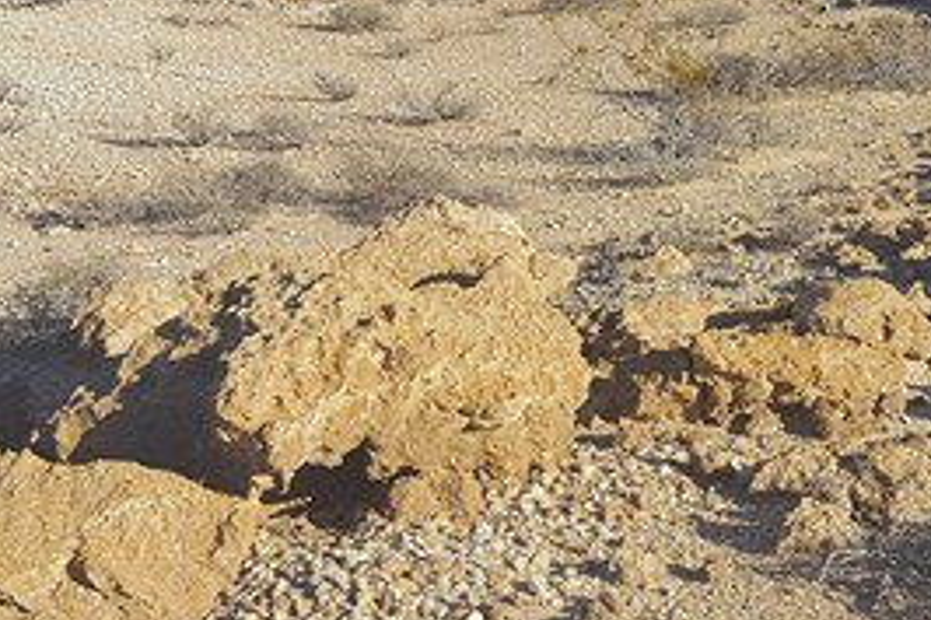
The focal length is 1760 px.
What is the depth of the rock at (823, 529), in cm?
651.6
